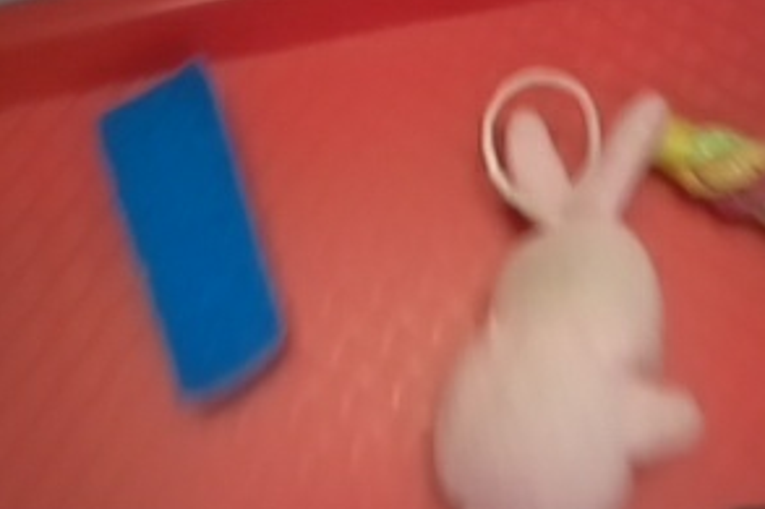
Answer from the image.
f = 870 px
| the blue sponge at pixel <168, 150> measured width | 2.6 cm |
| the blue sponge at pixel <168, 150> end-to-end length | 6.9 cm |
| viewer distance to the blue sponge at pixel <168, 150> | 19.0 cm |
